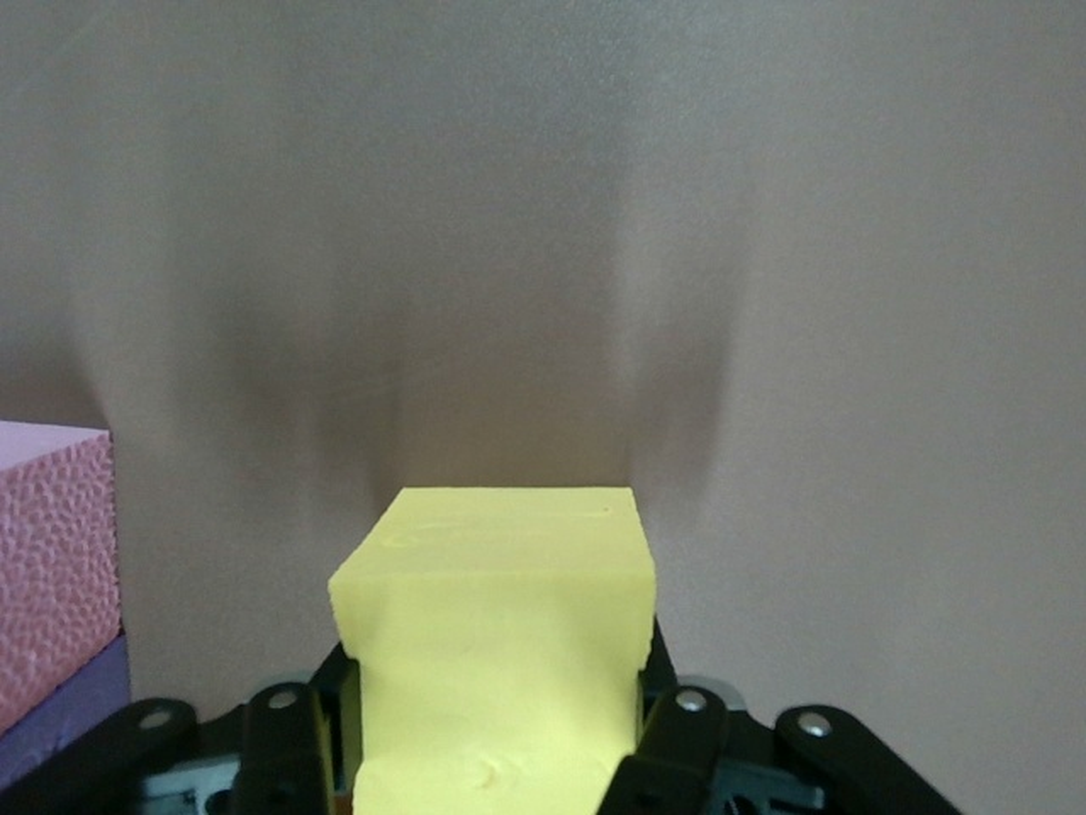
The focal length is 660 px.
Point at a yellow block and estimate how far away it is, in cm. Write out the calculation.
Location: (492, 610)
Edge pixels: (347, 651), (647, 651)
Span in pixels = 647 − 347 = 300 px
Real span ≈ 5.8 cm
Distance from the camera = focal length × real span / span in pixels = 660 × 5.8 / 300 = 12.8 cm
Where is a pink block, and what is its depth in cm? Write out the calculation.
Location: (58, 527)
Edge pixels: (60, 428), (60, 683)
Span in pixels = 683 − 428 = 255 px
Real span ≈ 6.2 cm
Distance from the camera = focal length × real span / span in pixels = 660 × 6.2 / 255 = 16.0 cm
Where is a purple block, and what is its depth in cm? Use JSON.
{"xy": [95, 691], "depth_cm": 17.3}
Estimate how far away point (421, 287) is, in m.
0.167
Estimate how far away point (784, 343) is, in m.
0.173
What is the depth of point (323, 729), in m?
0.109
